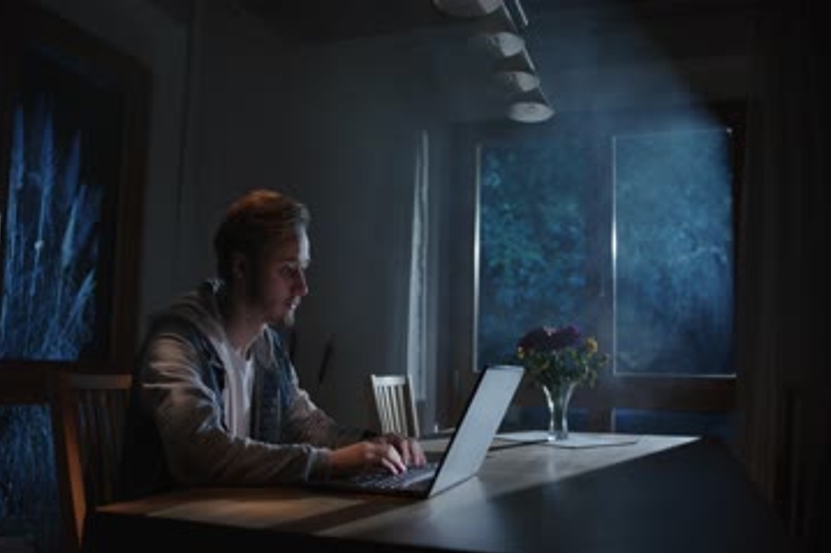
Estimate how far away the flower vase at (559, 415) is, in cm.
216.8
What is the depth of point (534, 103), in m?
2.285
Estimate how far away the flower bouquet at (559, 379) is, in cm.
212.3
